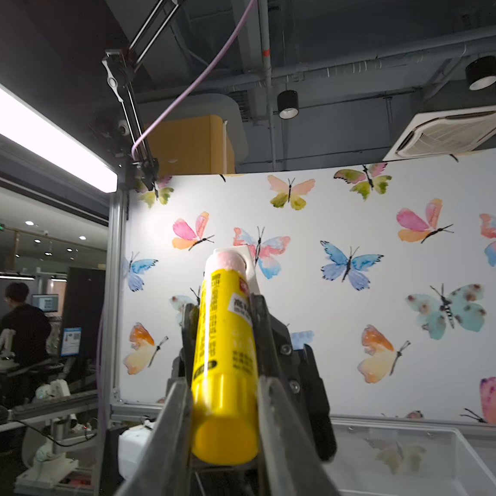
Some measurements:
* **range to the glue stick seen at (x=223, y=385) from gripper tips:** 0.6 cm
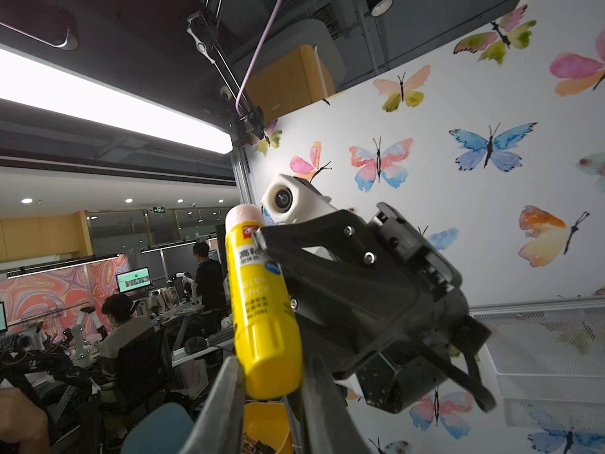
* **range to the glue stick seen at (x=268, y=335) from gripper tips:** 1.5 cm
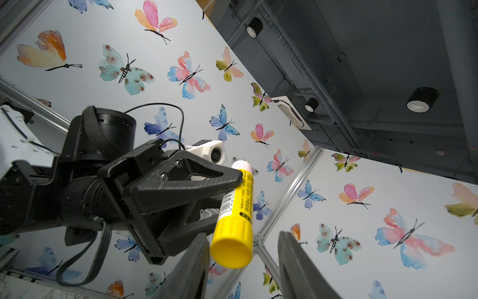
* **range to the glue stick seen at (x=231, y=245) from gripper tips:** 1.1 cm
